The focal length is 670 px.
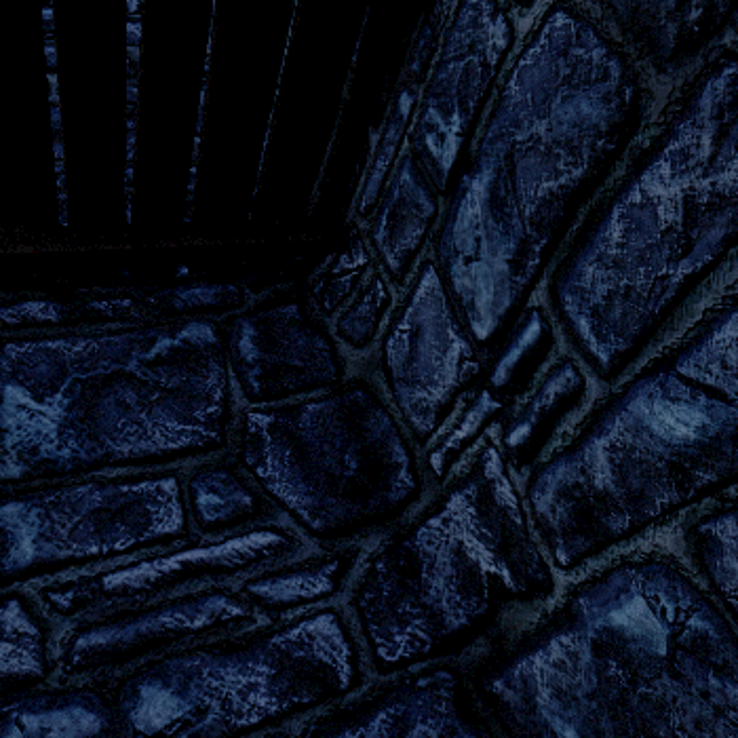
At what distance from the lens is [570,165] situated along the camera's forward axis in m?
2.07

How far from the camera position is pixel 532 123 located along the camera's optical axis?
7.21 ft

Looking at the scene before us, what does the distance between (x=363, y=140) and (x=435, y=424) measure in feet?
4.67

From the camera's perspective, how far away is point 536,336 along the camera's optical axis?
232cm

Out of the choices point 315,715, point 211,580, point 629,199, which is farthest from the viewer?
point 211,580

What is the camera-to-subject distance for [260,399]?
361cm

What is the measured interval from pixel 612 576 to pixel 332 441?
171 centimetres

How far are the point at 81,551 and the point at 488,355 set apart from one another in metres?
1.90

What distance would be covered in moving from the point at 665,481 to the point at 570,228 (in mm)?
820

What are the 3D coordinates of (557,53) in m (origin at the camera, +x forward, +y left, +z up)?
(2.05, -0.59, 0.98)

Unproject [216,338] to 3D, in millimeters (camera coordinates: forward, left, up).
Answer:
(3761, 833, 173)

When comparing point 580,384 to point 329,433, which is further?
point 329,433

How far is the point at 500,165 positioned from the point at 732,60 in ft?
2.98

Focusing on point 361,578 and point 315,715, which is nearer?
point 315,715

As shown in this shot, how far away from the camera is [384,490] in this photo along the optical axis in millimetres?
3349

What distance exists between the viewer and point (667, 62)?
171cm

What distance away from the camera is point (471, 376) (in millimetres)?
2718

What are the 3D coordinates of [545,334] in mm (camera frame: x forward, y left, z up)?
(2279, -607, 121)

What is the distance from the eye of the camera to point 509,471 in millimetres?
2570

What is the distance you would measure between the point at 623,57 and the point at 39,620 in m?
2.88

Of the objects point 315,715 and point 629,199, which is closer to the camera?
point 629,199

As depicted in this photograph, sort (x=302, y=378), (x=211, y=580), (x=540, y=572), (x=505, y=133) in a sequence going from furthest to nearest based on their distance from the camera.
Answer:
(x=302, y=378), (x=211, y=580), (x=540, y=572), (x=505, y=133)

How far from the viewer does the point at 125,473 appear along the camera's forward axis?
3.18 meters
